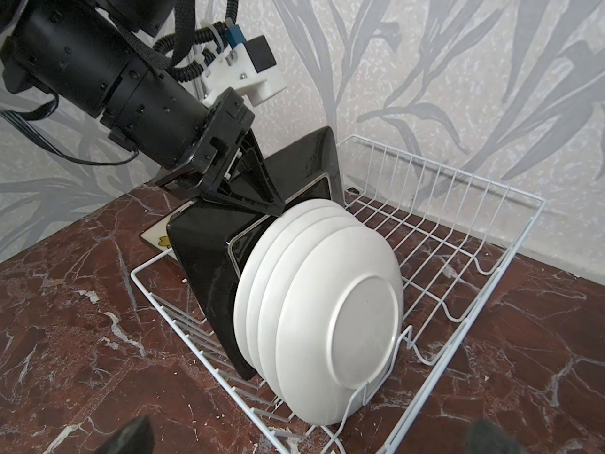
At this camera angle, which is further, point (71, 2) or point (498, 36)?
point (498, 36)

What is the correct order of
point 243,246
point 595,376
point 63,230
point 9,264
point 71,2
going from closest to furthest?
point 71,2 → point 243,246 → point 595,376 → point 9,264 → point 63,230

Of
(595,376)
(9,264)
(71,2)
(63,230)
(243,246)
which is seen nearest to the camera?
(71,2)

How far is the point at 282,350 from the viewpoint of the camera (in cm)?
24.7

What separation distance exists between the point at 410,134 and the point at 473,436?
22.60 inches

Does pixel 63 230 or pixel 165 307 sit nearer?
pixel 165 307

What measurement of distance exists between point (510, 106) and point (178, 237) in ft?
1.630

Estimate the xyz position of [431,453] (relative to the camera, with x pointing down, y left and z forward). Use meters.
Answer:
(0.227, -0.138, 0.323)

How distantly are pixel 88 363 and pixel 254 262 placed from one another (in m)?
0.328

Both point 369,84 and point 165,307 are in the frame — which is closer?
point 165,307

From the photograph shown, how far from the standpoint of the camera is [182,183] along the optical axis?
10.48 inches

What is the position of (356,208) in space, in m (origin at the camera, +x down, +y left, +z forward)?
(-0.032, -0.108, 0.643)

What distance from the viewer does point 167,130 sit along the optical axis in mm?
238

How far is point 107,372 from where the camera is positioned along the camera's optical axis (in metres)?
0.413

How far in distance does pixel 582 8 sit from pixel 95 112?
0.531 m

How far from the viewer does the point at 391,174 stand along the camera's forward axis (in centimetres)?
65.7

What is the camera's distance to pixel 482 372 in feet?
1.259

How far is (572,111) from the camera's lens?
0.441 m

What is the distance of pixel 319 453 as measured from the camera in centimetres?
32.8

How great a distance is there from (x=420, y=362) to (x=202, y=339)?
0.976 ft

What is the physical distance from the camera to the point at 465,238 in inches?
22.11

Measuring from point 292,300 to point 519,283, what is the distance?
41.4 cm

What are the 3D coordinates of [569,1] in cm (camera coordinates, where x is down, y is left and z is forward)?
(-25.1, -31.9, 39.7)
